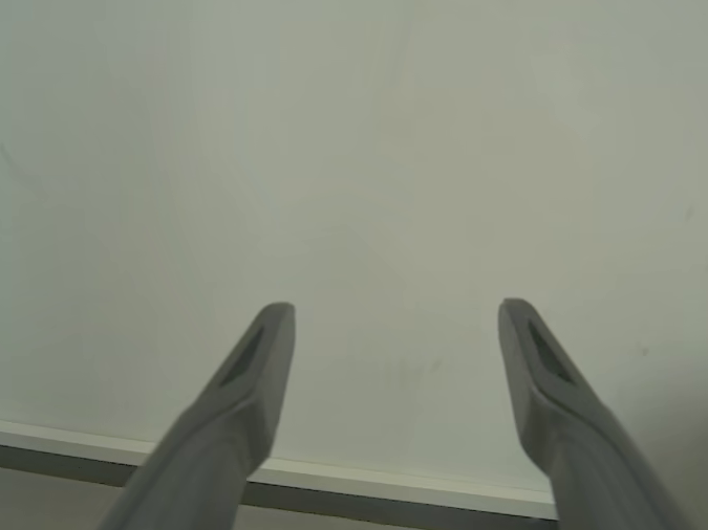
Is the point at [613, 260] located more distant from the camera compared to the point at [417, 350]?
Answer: No.
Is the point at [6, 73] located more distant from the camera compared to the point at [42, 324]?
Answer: No.
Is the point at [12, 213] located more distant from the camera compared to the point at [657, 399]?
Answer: Yes.
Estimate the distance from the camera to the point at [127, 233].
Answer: The depth is 46.9 centimeters.
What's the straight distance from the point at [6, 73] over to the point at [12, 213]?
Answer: Straight line: 11.8 centimeters.
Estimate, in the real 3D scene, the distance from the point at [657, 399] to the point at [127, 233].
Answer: Estimated: 47.5 centimeters.
